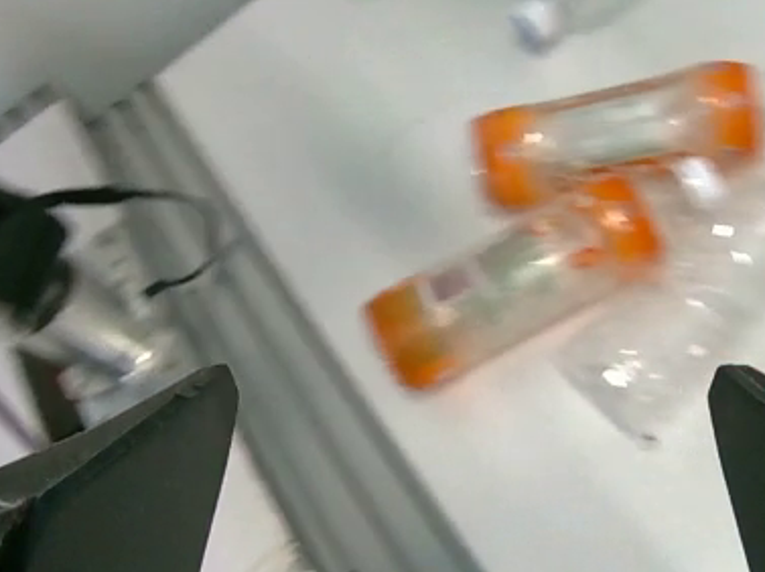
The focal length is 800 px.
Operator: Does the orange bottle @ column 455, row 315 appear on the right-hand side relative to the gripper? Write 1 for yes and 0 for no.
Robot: 0
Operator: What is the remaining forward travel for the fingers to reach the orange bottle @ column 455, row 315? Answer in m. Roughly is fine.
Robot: 0.20m
